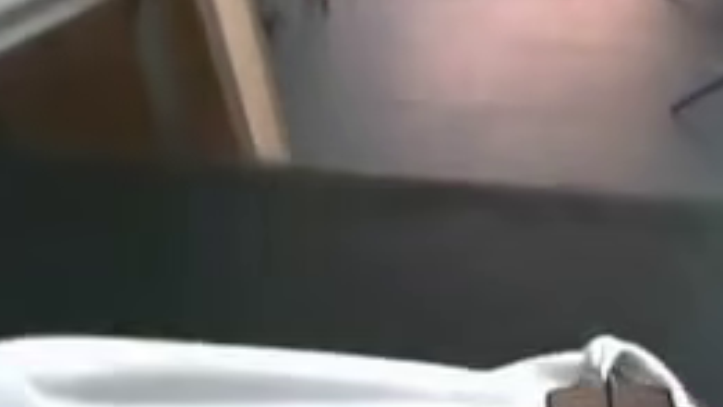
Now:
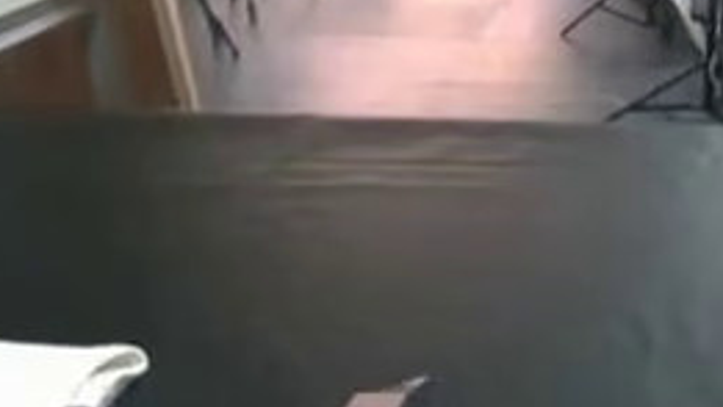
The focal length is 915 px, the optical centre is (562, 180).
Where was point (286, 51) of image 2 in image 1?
[377, 4]
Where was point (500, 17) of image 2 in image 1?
out of view
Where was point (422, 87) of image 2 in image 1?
[513, 44]
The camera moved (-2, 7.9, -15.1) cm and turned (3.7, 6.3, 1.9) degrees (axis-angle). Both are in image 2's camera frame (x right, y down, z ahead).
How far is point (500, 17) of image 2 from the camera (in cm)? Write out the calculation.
In image 1: out of view, so can't triangulate
Depth by eye ~ 373.6 cm
